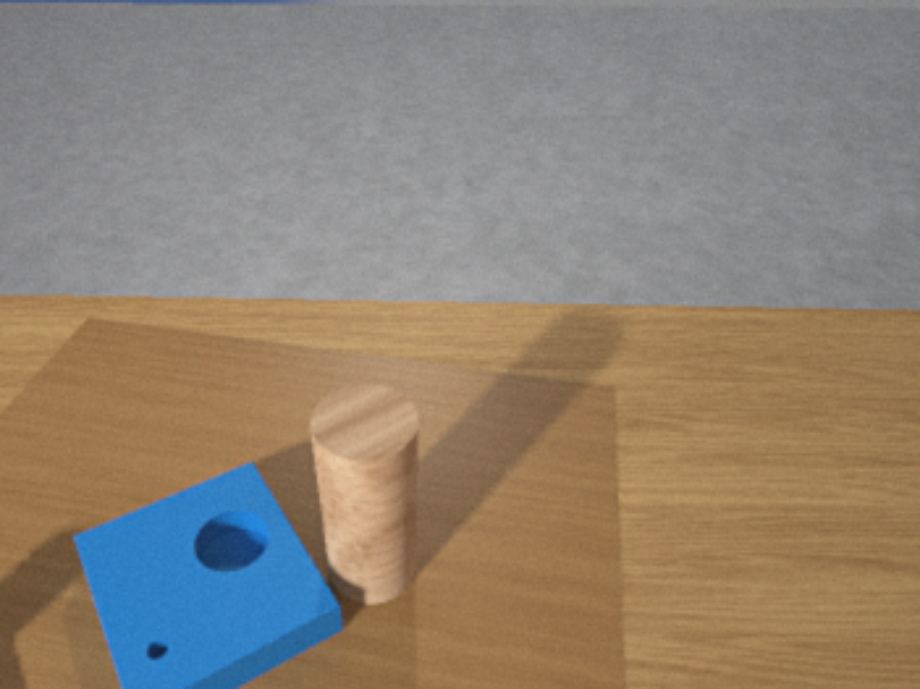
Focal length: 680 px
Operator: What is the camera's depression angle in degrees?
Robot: 38
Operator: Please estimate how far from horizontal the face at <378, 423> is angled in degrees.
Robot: 0
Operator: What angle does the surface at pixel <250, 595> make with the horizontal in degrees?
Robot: 0
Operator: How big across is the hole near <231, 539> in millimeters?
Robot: 29
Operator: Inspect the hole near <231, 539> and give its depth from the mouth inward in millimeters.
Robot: 13
